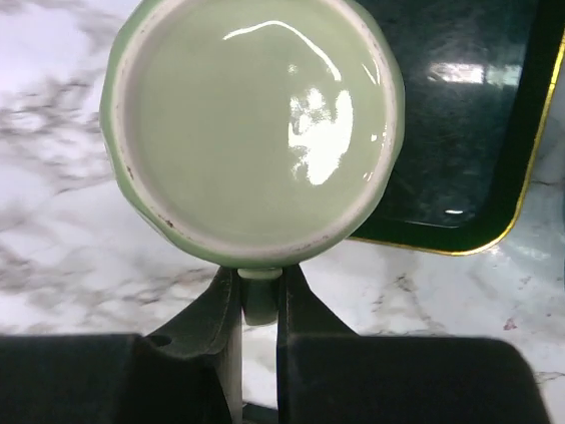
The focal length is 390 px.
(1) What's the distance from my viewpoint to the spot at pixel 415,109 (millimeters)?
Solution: 221 mm
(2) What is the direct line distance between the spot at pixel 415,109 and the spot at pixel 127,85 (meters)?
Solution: 0.170 m
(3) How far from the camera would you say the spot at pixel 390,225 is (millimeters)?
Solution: 237 mm
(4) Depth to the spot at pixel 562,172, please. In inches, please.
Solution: 8.5 in
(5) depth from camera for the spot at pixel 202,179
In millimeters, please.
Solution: 104 mm
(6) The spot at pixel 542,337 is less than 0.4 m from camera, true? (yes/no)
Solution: Yes
